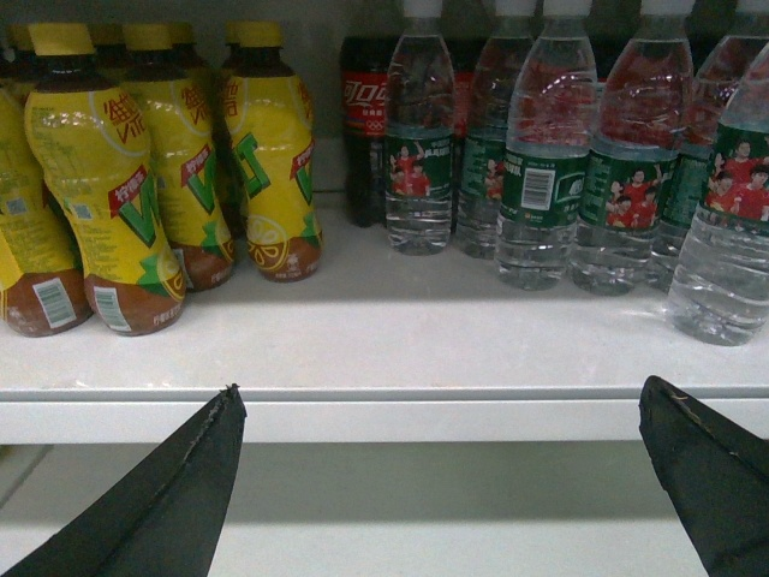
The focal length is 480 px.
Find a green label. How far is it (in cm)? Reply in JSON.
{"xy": [543, 186], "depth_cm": 37.0}
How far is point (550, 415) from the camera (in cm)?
31.2
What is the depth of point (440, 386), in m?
0.316
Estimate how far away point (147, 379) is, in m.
0.321
